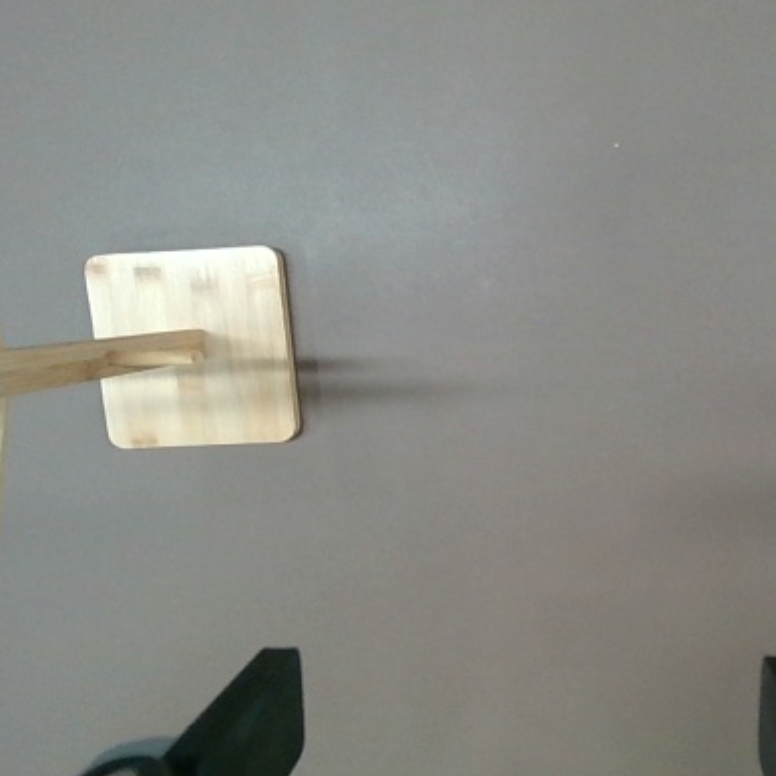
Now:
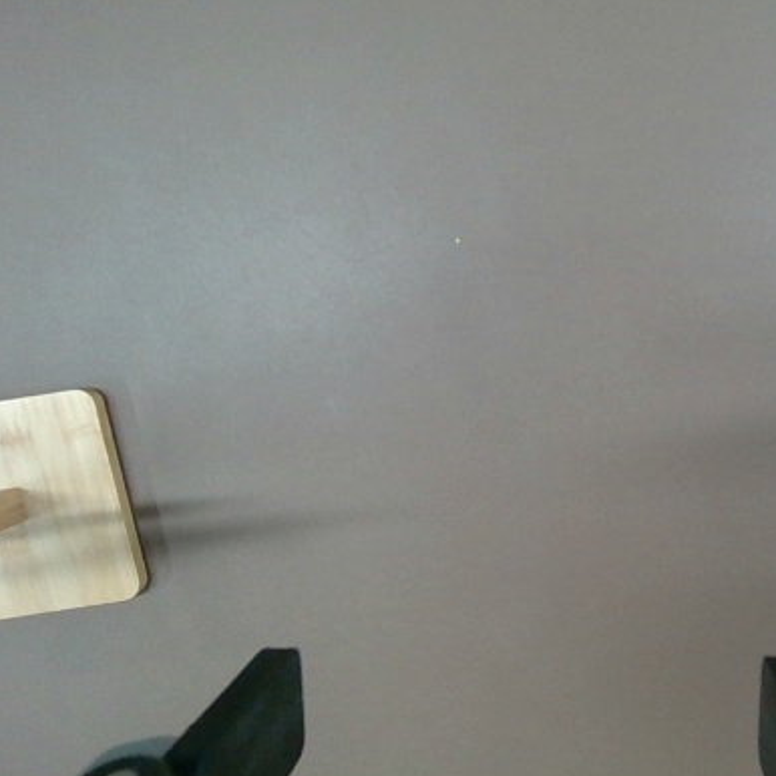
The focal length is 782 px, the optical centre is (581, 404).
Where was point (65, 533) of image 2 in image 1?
[236, 375]
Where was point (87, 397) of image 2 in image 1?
[270, 254]
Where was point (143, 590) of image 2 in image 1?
[296, 435]
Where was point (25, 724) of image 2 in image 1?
[178, 545]
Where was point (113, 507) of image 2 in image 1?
[281, 356]
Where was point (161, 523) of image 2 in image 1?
[318, 377]
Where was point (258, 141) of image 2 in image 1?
[448, 38]
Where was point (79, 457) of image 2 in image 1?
[257, 308]
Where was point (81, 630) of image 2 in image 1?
[236, 465]
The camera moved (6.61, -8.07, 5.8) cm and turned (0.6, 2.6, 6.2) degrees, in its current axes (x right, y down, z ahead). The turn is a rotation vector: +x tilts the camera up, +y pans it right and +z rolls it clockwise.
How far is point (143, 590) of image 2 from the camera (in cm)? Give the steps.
Same point in image 1: (296, 435)
Lens distortion: small
Without the rotation = (296, 435) rotated by (-0.6, -2.6, -6.2) degrees = (261, 477)
Disparity in x = 261 − 143 = 118 px
Pixels from centre = 261 − 581 = -320 px
Depth = (focal length × move right − pixels from centre × move ahead) / disparity = (782 × 6.61 − (-320) × 5.8) / 118 = (5169.02 − (-1856)) / 118 = 7025.02 / 118 = 59.5 cm
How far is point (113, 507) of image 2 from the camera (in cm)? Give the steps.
Same point in image 1: (281, 356)
Lens distortion: small
Without the rotation = (281, 356) rotated by (-0.6, -2.6, -6.2) degrees = (237, 399)
Disparity in x = 237 − 113 = 124 px
Pixels from centre = 237 − 581 = -344 px
Depth = (focal length × move right − pixels from centre × move ahead) / disparity = (782 × 6.61 − (-344) × 5.8) / 124 = (5169.02 − (-1995.2)) / 124 = 7164.22 / 124 = 57.8 cm
